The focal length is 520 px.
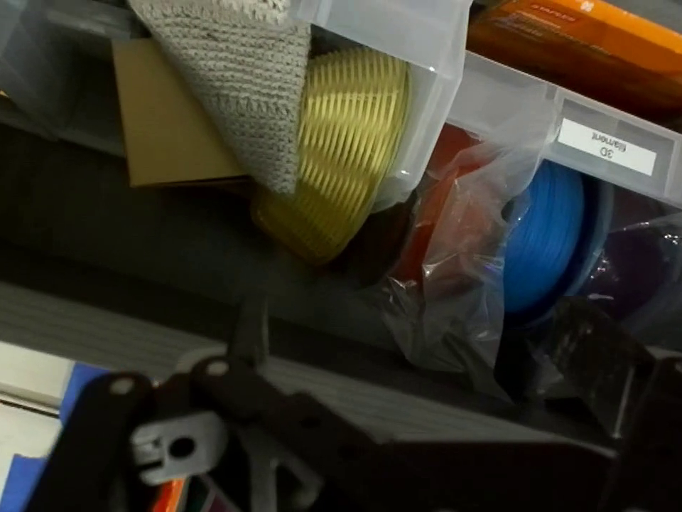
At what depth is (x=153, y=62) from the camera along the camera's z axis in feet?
1.163

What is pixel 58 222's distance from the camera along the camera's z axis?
21.20 inches

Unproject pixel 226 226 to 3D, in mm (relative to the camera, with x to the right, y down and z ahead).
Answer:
(-129, -33, 576)

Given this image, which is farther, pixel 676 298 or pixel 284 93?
pixel 676 298

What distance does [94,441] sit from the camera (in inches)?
3.45

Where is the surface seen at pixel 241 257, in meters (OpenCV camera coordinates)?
(-0.113, 0.002, 0.582)

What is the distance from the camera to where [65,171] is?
0.538 metres

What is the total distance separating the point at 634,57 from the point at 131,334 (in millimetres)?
423

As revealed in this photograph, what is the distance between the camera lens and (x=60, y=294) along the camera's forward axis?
0.231m

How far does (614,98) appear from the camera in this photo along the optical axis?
51.4 cm

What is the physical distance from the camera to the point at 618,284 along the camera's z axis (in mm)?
438

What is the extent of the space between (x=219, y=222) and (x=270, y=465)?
1.645 feet

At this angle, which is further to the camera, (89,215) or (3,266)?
(89,215)

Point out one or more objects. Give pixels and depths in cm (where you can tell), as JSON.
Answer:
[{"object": "blue spool", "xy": [545, 242], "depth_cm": 42.9}, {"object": "clear bag", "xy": [470, 291]}]

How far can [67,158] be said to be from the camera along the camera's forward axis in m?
0.538

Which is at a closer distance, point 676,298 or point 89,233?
point 676,298

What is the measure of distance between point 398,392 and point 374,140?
0.158 m

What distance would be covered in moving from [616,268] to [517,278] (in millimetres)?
77
